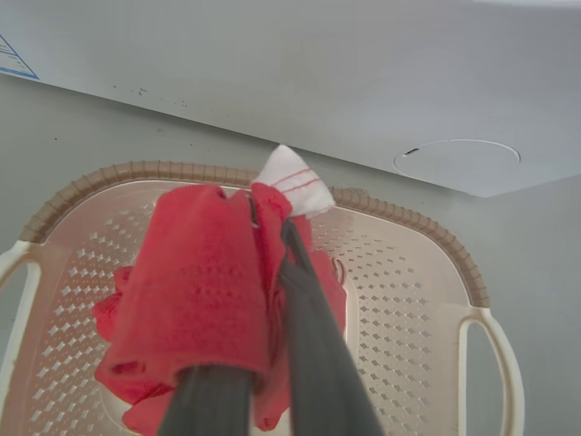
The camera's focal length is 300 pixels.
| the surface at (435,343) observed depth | 0.243 meters |
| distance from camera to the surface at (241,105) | 0.277 meters |
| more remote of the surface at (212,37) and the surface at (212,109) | the surface at (212,109) |
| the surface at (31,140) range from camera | 0.299 meters |
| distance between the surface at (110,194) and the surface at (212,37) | 0.126 meters |
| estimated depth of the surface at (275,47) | 0.199 meters |
